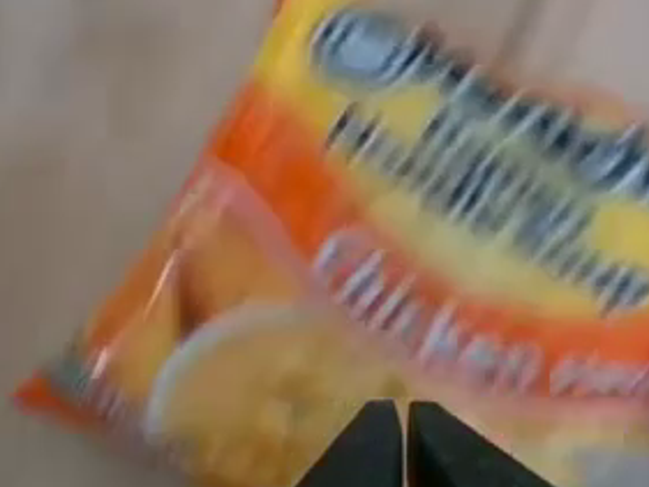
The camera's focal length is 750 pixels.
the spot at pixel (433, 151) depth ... 15.1 centimeters
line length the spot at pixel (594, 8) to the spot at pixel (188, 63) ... 10.3 centimeters
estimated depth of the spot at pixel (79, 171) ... 19.5 centimeters
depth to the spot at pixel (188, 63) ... 19.8 centimeters
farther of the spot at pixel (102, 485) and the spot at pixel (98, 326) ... the spot at pixel (102, 485)
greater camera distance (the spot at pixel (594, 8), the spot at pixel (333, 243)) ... the spot at pixel (594, 8)
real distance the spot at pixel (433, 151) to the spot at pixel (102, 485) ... 10.8 centimeters
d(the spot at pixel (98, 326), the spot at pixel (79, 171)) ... 6.0 centimeters
